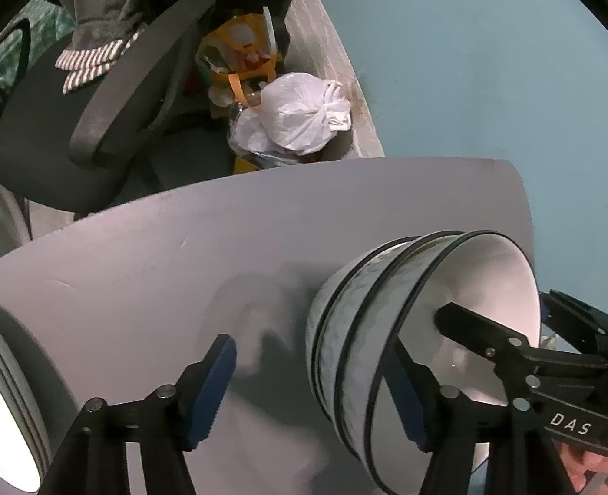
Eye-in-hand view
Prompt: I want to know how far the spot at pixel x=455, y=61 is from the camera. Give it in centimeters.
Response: Approximately 25.1 centimeters.

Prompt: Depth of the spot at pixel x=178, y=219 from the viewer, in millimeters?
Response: 139 millimeters from the camera.

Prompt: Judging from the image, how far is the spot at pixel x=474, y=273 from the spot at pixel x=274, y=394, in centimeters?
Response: Roughly 13.5 centimeters.

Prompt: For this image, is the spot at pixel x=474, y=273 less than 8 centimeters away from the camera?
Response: no

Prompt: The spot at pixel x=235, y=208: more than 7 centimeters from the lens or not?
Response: yes

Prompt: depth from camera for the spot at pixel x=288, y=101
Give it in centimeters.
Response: That's 48.8 centimeters.

